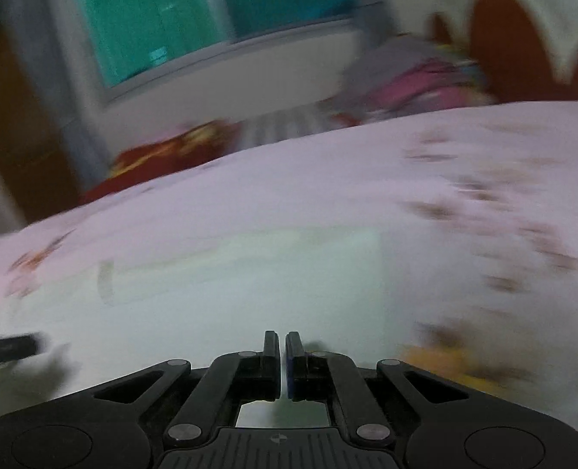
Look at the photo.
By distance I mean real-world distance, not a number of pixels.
straight-line distance the spot at [227, 372] to the spot at [313, 110]: 1.62 m
distance from the spot at [185, 320] to the spot at [118, 162]: 1.44 m
the spot at [185, 320] z-depth: 0.21 m
shallower of the spot at [118, 162] and the spot at [227, 372]: the spot at [227, 372]
farther of the spot at [455, 43] and the spot at [420, 150]: the spot at [455, 43]
the spot at [143, 239] vs the spot at [313, 110] closest: the spot at [143, 239]
